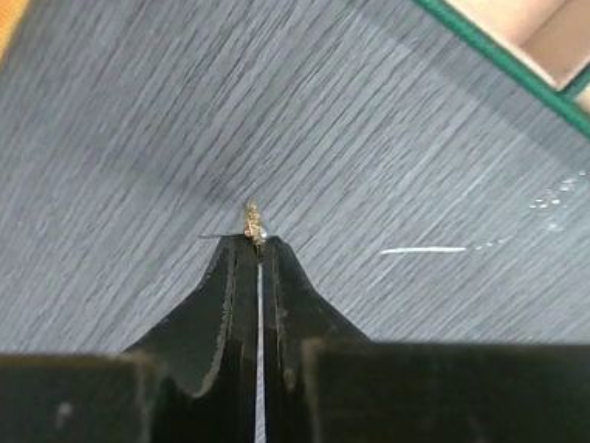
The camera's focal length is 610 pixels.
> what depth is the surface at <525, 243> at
Approximately 17.7 centimetres.
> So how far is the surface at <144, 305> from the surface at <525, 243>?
Approximately 11.2 centimetres.
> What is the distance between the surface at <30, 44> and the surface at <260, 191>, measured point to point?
Approximately 6.6 centimetres.
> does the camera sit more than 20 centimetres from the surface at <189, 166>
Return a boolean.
False
